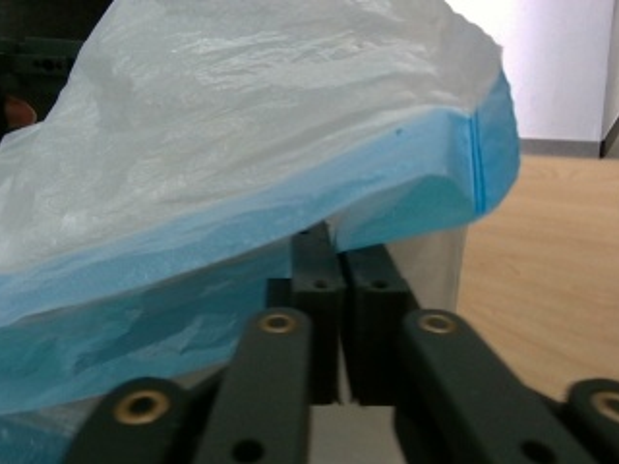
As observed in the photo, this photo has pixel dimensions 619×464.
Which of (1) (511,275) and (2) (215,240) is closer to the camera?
(2) (215,240)

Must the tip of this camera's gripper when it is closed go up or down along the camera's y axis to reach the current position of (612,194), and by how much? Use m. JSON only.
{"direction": "up", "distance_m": 0.042}

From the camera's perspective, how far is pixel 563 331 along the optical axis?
0.949 feet

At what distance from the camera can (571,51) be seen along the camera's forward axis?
59.47 inches

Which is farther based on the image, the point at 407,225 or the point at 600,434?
the point at 407,225

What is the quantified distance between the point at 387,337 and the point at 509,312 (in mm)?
274

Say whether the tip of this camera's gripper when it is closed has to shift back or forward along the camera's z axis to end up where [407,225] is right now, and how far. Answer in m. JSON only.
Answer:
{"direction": "back", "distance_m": 0.019}

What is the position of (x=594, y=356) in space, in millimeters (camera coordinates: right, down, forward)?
(179, 78, 268)

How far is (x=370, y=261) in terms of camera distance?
8.8 centimetres

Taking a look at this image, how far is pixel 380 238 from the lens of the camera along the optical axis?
95mm

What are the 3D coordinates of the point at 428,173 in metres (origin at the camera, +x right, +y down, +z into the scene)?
(0.024, -0.012, 0.085)

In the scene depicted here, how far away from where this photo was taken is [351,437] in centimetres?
25.9

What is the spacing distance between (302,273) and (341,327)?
13 millimetres

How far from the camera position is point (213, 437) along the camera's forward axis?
0.150 ft

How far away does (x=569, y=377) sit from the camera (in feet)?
0.853

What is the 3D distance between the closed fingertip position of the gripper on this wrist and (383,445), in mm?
187

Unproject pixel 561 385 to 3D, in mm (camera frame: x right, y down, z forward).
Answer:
(152, 93, 257)

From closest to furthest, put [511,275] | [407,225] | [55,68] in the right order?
[407,225] < [55,68] < [511,275]

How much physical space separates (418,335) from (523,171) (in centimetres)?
48.0

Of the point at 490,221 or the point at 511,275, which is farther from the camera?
the point at 490,221

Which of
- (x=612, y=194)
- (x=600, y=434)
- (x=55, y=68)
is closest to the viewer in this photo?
(x=600, y=434)

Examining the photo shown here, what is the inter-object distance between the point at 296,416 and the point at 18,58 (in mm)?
195

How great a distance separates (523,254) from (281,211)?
333 mm

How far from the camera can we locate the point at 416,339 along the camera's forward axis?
0.214 feet

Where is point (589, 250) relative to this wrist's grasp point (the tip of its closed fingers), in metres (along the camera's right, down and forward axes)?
(0.223, 0.009, 0.237)

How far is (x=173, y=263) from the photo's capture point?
9.0cm

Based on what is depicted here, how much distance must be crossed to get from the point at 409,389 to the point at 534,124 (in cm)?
191.6
